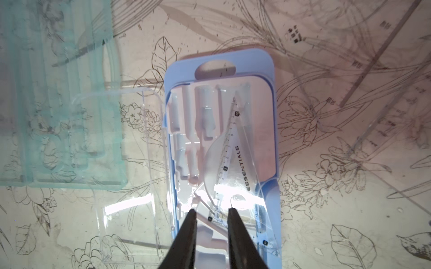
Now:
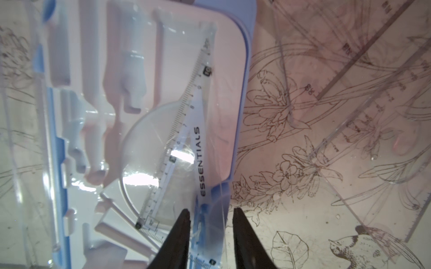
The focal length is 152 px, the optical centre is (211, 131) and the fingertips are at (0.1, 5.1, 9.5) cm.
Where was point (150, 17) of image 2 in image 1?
[214, 88]
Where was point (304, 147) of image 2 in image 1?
[339, 146]
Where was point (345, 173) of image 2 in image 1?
[393, 165]
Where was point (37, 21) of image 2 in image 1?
[163, 104]
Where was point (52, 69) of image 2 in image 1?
[170, 124]
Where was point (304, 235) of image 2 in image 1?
[364, 229]
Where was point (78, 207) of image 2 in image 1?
[183, 201]
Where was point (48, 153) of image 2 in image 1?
[168, 170]
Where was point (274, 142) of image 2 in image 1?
[310, 146]
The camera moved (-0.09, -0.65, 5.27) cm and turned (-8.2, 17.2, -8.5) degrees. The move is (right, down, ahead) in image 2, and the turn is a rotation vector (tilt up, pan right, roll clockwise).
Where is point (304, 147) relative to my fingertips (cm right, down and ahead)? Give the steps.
In image 1: (339, 146)
Lens distortion: small
With the camera's turn undone = (339, 146) rotated by (8.2, -17.2, 8.5) degrees = (273, 136)
Shift in x = 273 - 304 = -31 px
Pixels from centre = 273 - 211 = 62 px
Depth = (focal length * move right - pixels from centre * move ahead) / shift = (152 * (-0.09) - 62 * 5.27) / (-31) = (-13.68 - 326.74) / (-31) = -340.42 / (-31) = 11.0 cm
Right of the camera = (x - centre x) * depth / focal length = (304 - 211) * 11.0 / 152 = 6.7 cm
Down from the camera = (y - centre y) * depth / focal length = (147 - 131) * 11.0 / 152 = 1.2 cm
Offset = (right, down, depth) - fingertips = (6.7, 1.2, 11.0) - (0.1, 5.1, 9.5) = (6.6, -3.9, 1.5) cm
Between the fingers? no
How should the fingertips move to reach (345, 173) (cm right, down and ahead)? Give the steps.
In image 1: (393, 165)
Lens distortion: small
With the camera's turn undone = (393, 165) rotated by (8.2, -17.2, 8.5) degrees = (303, 154)
Shift in x = 303 - 345 = -42 px
Pixels from centre = 303 - 211 = 92 px
Depth = (focal length * move right - pixels from centre * move ahead) / shift = (152 * (-0.09) - 92 * 5.27) / (-42) = (-13.68 - 484.84) / (-42) = -498.52 / (-42) = 11.9 cm
Right of the camera: about 10.6 cm
Down from the camera: about 3.0 cm
Offset = (right, down, depth) - fingertips = (10.6, 3.0, 11.9) - (0.1, 5.1, 9.5) = (10.5, -2.1, 2.4) cm
Between the fingers? no
